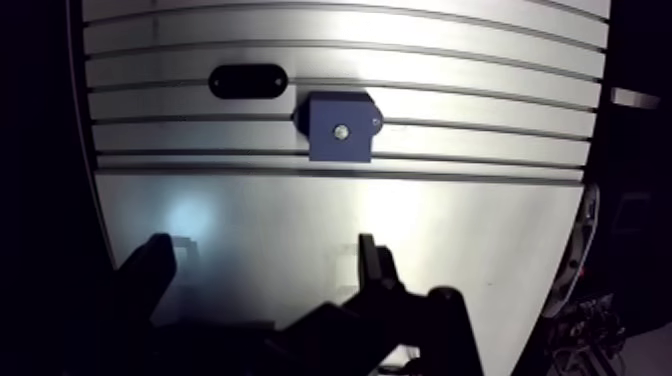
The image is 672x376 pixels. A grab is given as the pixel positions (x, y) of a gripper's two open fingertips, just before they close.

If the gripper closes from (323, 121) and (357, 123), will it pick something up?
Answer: No

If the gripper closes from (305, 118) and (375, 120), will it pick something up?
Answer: Yes

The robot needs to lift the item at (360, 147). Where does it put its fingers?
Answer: [[303, 125], [376, 127]]

